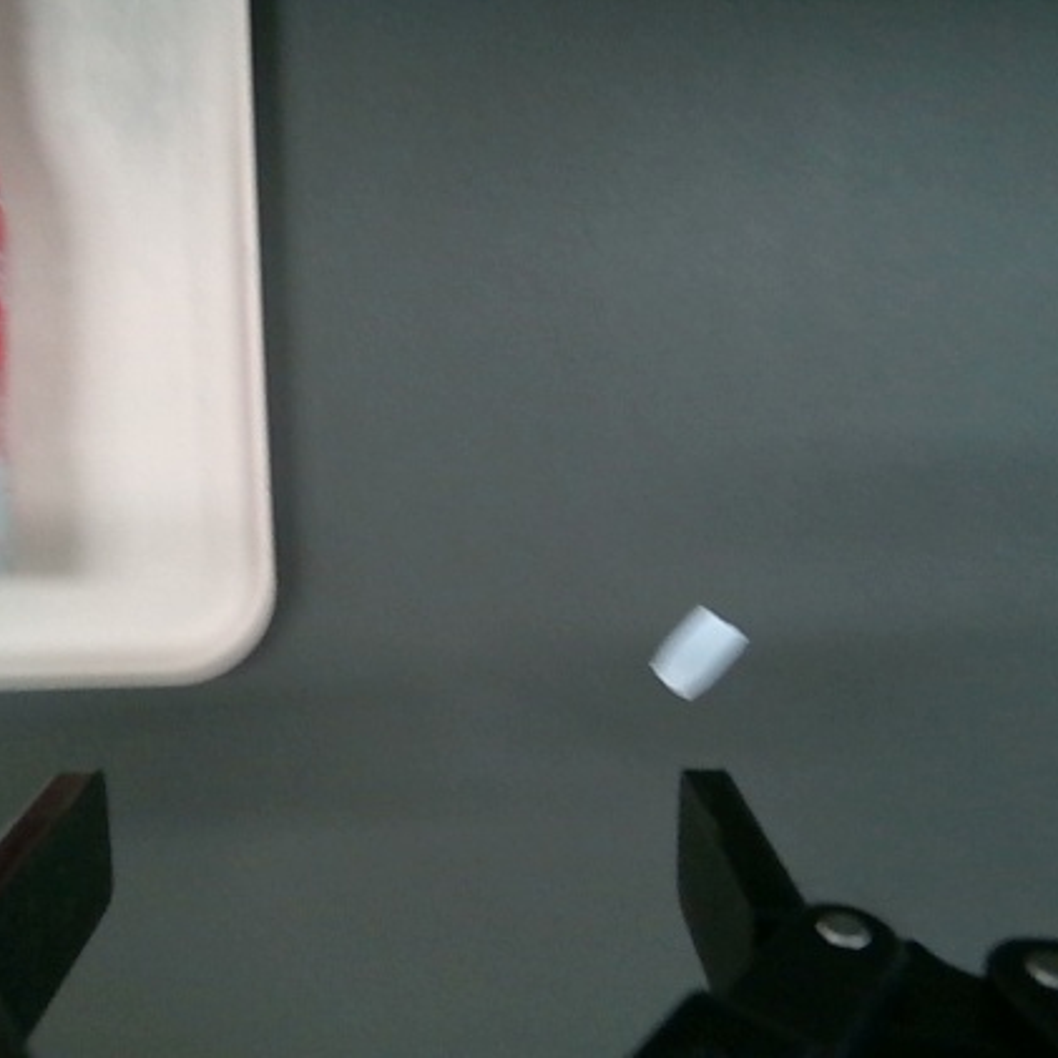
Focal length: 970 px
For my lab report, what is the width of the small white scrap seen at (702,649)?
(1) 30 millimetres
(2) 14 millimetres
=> (1)
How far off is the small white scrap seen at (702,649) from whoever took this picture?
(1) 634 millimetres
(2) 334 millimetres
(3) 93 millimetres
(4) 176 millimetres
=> (2)
